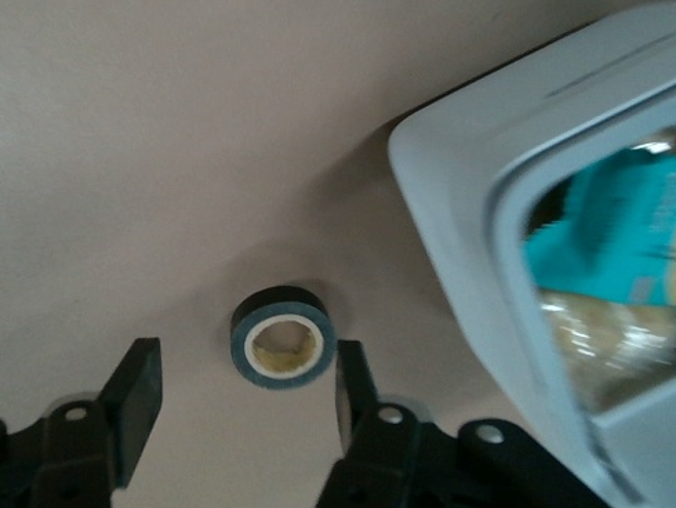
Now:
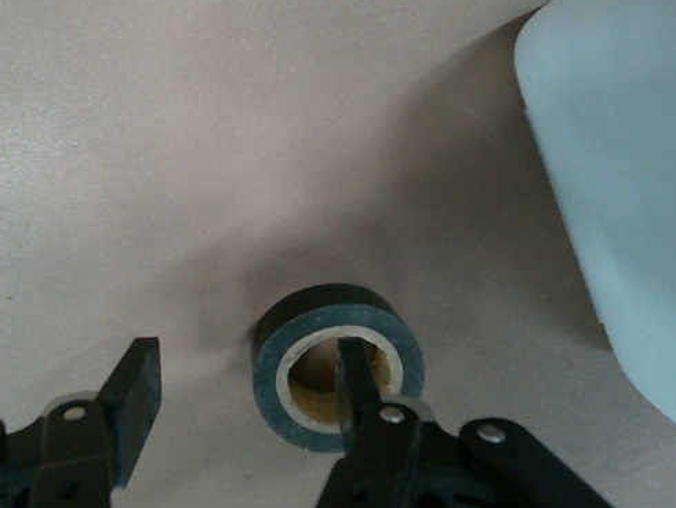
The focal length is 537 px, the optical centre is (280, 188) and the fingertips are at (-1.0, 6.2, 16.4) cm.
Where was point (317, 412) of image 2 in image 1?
[272, 365]
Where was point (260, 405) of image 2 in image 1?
[234, 362]
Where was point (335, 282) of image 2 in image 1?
[280, 284]
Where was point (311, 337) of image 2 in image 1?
[265, 321]
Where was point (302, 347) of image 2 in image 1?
[260, 327]
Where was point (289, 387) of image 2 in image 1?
[253, 350]
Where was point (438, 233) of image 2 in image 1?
[344, 251]
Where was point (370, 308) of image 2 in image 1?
[301, 304]
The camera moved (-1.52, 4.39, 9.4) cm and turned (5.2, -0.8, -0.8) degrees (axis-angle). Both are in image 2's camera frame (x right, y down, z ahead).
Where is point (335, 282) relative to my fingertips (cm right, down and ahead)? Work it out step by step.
Same point in image 1: (280, 284)
Lens distortion: small
Without the rotation = (280, 284) rotated by (-5.2, 0.8, 0.8) degrees = (286, 335)
Shift in y = 335 - 282 = 53 px
Pixels from centre = 335 - 188 = 147 px
Depth = (focal length * move down - pixels from centre * move ahead) / shift = (537 * 4.39 - 147 * 9.4) / 53 = (2357.43 - 1381.8) / 53 = 975.63 / 53 = 18.4 cm
Right of the camera = (x - centre x) * depth / focal length = (335 - 280) * 18.4 / 537 = 1.9 cm
Down from the camera = (y - centre y) * depth / focal length = (282 - 188) * 18.4 / 537 = 3.2 cm
From the fingertips = (right, down, depth) - fingertips = (1.9, 3.2, 18.4) - (-1.0, 6.2, 16.4) = (2.9, -3.0, 2.0) cm
Between the fingers? no
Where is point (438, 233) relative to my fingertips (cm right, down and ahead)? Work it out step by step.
Same point in image 1: (344, 251)
Lens distortion: small
Without the rotation = (344, 251) rotated by (-5.2, 0.8, 0.8) degrees = (351, 302)
Shift in x = 351 - 438 = -87 px
Pixels from centre = 351 - 280 = 71 px
Depth = (focal length * move right - pixels from centre * move ahead) / shift = (537 * (-1.52) - 71 * 9.4) / (-87) = (-816.24 - 667.4) / (-87) = -1483.64 / (-87) = 17.1 cm
Right of the camera = (x - centre x) * depth / focal length = (438 - 280) * 17.1 / 537 = 5.0 cm
Down from the camera = (y - centre y) * depth / focal length = (233 - 188) * 17.1 / 537 = 1.4 cm
From the fingertips = (right, down, depth) - fingertips = (5.0, 1.4, 17.1) - (-1.0, 6.2, 16.4) = (6.0, -4.8, 0.7) cm
Between the fingers? no
